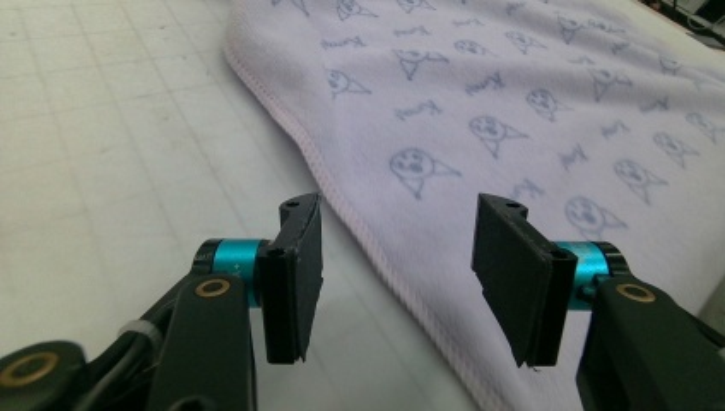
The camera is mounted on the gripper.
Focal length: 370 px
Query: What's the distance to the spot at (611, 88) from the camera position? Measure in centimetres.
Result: 24.7
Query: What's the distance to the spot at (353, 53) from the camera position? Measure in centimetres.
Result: 19.3
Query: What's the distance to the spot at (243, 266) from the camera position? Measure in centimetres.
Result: 7.3
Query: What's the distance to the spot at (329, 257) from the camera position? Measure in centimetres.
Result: 12.3
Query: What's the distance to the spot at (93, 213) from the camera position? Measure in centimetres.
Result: 11.3
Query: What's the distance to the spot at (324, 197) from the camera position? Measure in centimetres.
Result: 12.7
